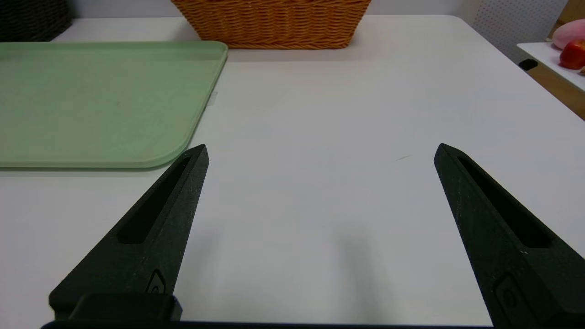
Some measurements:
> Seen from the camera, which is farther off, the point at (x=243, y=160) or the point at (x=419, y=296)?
That's the point at (x=243, y=160).
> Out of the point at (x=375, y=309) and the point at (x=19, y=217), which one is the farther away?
The point at (x=19, y=217) is further away.
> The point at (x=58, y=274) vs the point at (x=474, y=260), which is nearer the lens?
It's the point at (x=474, y=260).
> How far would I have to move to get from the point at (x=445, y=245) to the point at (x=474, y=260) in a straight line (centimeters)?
It's about 11.1 cm.
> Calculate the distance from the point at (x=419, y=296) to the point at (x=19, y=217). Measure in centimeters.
Looks like 28.3 cm.
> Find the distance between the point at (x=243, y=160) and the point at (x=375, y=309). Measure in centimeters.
~16.0 cm
